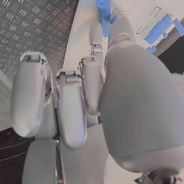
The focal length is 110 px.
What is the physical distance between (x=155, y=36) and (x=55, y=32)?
6.98 inches

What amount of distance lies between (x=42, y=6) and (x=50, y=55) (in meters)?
0.068

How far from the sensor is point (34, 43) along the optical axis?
11.3 centimetres

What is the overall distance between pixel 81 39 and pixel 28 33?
67 millimetres

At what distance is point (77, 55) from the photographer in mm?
167

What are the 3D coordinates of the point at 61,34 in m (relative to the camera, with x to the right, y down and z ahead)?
(-0.038, -0.053, 0.121)

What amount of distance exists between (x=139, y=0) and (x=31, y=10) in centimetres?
13.0

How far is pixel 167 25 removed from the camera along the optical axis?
5.81 inches

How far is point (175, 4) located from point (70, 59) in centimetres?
23.3

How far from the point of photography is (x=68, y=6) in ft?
0.300

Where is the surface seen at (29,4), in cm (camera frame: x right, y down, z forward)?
(-5.7, -5.4, 7.3)

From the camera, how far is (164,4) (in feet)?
0.449

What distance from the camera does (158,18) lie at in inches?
5.70

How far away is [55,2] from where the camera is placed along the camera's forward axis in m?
0.082

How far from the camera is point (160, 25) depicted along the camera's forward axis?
0.152m

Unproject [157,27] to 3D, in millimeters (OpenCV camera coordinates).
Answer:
(119, -92, 157)

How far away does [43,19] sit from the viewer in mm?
93

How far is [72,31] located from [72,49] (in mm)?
32
